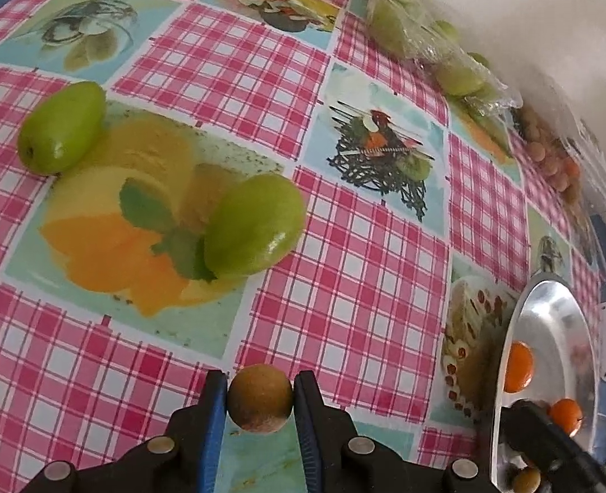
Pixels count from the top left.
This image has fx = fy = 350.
Q: Which is closer to where the photo was taken from, the surface at <432, 393> or the surface at <168, 220>?
A: The surface at <168, 220>
Q: The surface at <303, 12> vs the surface at <78, 190>: how much deeper into the scene is the first in millimetres?
A: ~134 millimeters
Q: Report the depth value at the surface at <9, 183>. Measure in millimetres.
A: ~129 millimeters
Q: What distance separates the surface at <308, 77> from the surface at <308, 448> in millimetres?
A: ~240 millimeters
Q: The surface at <308, 448> is it farther from camera than the surface at <308, 77>? Reply YES or NO.
A: NO
